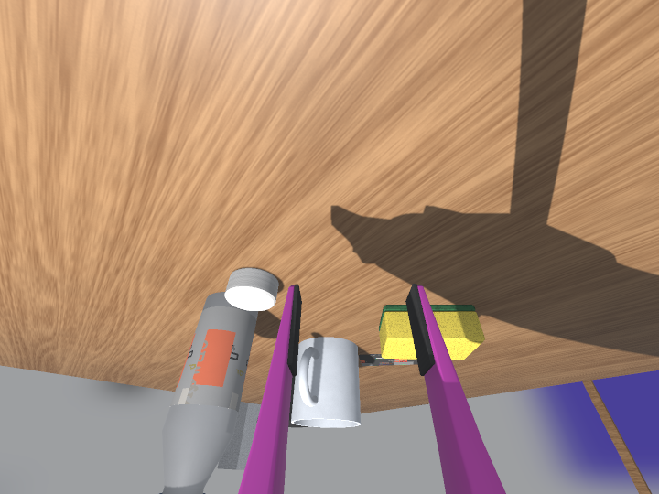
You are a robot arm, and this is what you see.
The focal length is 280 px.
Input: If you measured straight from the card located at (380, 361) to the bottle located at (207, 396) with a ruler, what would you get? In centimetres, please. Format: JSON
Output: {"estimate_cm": 27.4}
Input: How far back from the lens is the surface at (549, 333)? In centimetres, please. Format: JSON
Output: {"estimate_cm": 31.8}
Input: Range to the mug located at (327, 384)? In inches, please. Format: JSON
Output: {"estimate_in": 12.1}
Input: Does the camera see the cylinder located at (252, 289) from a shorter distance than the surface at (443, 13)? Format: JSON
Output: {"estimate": false}
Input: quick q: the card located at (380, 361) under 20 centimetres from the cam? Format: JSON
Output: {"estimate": false}
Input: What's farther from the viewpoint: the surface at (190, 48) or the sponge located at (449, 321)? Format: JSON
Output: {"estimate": "sponge located at (449, 321)"}
